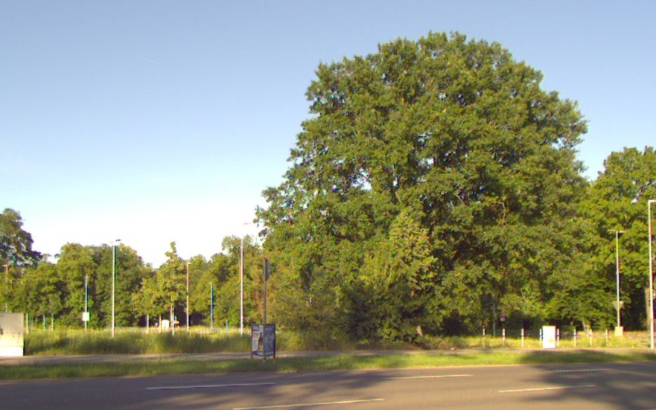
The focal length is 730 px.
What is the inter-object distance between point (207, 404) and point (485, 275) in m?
49.2

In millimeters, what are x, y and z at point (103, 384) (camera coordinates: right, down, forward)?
(-4218, 3226, 13208)

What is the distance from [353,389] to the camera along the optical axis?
523 inches

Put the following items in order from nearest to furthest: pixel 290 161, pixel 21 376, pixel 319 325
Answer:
1. pixel 21 376
2. pixel 319 325
3. pixel 290 161

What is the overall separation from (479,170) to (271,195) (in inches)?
560

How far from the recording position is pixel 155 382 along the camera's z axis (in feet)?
45.0

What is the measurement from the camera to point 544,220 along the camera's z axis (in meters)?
47.4

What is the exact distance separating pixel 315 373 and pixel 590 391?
19.3ft

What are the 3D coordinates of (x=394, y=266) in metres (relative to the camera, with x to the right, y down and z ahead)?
(3.00, 2.76, 34.45)

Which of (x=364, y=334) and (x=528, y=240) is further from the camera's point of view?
(x=528, y=240)

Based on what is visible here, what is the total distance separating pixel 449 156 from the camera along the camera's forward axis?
55.6m

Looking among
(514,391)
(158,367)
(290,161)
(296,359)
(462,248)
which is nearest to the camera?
(514,391)

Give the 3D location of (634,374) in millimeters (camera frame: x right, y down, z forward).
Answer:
(7092, 3847, 17854)

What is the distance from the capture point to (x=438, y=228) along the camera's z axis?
49.7 meters

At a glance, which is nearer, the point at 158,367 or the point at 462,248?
the point at 158,367

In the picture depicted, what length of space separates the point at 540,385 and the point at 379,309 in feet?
64.6

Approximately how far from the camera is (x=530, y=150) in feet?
151

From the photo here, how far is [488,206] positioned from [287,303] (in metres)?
24.8

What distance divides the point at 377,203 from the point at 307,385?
3146 centimetres

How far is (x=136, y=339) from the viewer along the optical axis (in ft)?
88.4

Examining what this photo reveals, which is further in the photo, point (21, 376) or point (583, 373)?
point (583, 373)

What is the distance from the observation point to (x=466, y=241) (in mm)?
54252

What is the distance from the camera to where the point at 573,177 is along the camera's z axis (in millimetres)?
52227
